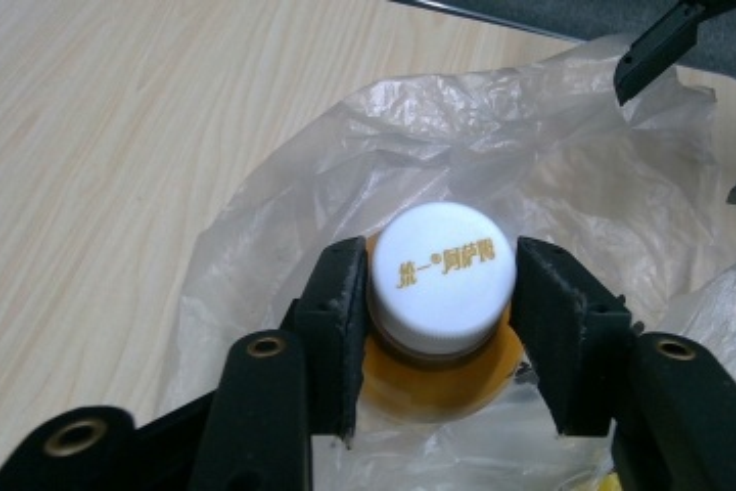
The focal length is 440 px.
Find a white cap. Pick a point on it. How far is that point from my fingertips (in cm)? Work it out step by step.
Where the fingertips would meet: at (443, 270), depth ≈ 11.2 cm
White cap: at (440, 279), depth ≈ 9.0 cm
Forward = object depth − fingertip depth = 9.0 − 11.2 = -2.2 cm
Right of the fingertips ≈ -0.3 cm
Down from the fingertips ≈ 0.0 cm
Straight-line distance = √(forward² + right² + down²) = √((-2.2)² + (-0.3)² + 0.0²) = 2.2 cm
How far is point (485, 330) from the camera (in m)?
0.088
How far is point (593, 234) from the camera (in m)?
0.265
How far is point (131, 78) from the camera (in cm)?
30.8
